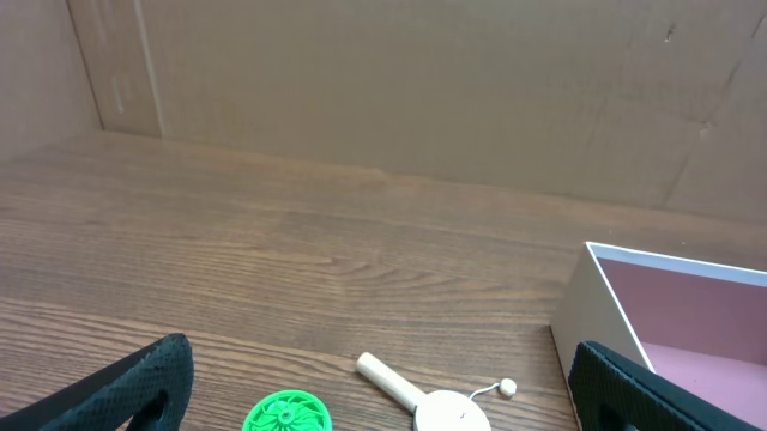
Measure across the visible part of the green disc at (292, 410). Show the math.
Physical span ≈ 4.4 cm
Edge pixels: (252, 410), (326, 410)
Span in the image = 326 - 252 = 74 px
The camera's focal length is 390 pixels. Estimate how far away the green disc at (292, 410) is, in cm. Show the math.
Depth = focal length · physical span / span in the image = 390 · 4.4 / 74 = 23.2 cm
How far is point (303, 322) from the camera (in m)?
0.326
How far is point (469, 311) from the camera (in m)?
0.360
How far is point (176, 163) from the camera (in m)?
0.564
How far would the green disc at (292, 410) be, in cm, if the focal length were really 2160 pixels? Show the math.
Depth = focal length · physical span / span in the image = 2160 · 4.4 / 74 = 128.4 cm
